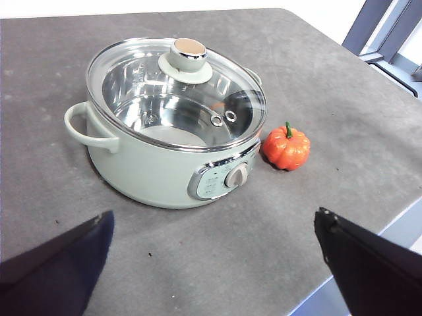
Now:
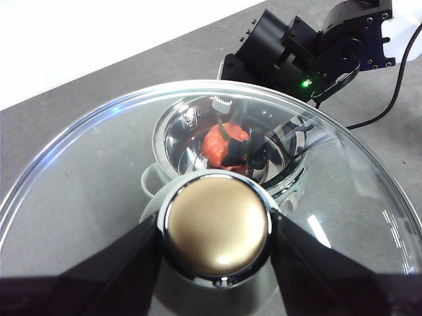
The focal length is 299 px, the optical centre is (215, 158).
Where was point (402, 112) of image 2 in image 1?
[336, 128]
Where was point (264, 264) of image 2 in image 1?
moved
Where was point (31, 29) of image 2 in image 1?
out of view
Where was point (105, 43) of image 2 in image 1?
out of view
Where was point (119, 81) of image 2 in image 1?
[51, 34]
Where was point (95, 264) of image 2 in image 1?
on the gripper
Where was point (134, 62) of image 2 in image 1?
[75, 21]
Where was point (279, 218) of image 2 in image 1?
on the gripper
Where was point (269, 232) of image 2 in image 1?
moved
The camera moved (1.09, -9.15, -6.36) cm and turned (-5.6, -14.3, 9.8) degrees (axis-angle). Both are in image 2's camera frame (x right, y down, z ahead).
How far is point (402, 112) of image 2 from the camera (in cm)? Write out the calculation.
Match in image 1: (336, 128)
Lens distortion: small
Corrected for the turn = (336, 128) rotated by (5.6, 14.3, -9.8) degrees = (427, 60)
Shift in y = 60 - 112 = -52 px
Pixels from centre = 60 - 158 = -98 px
Depth = (focal length · move down - pixels from centre · move ahead) / shift = (299 · (-9.15) - (-98) · (-6.36)) / (-52) = (-2735.85 - 623.28) / (-52) = -3359.13 / (-52) = 64.6 cm
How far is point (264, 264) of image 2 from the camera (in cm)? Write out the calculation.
Match in image 1: it moved, so can't triangulate
Depth by eye ≈ 11.3 cm
